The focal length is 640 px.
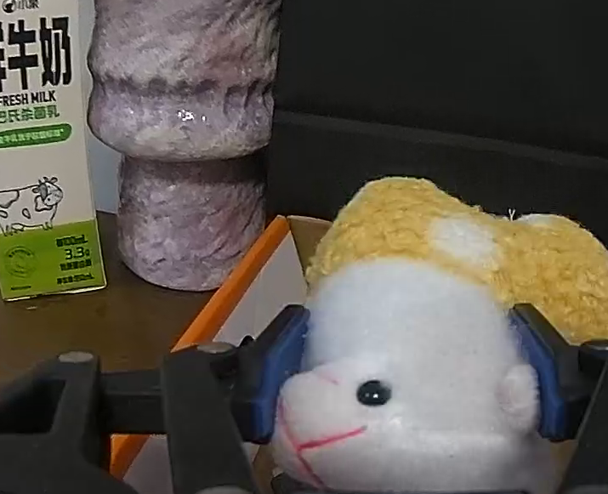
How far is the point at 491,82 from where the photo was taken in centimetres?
30.4

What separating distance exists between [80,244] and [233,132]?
0.125 m

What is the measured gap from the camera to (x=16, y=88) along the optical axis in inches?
12.93

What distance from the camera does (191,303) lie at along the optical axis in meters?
0.399

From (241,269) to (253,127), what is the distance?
0.100 m

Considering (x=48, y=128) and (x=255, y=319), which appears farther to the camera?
(x=48, y=128)

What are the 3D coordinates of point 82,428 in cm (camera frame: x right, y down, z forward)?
(-3.1, 2.6, 8.3)

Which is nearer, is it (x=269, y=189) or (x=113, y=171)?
(x=269, y=189)

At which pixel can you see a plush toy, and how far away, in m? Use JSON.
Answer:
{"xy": [415, 361], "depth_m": 0.123}

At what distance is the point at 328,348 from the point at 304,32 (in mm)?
230

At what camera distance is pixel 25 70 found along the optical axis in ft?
1.068

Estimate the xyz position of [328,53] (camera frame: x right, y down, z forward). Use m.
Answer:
(0.012, -0.101, 0.321)

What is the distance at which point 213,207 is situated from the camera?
1.277ft

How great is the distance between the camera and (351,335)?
13.2 centimetres

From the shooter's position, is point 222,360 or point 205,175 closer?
point 222,360

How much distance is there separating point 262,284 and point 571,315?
0.175 metres

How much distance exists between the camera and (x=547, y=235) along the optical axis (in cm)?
17.4

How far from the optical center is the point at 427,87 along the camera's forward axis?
0.314 m
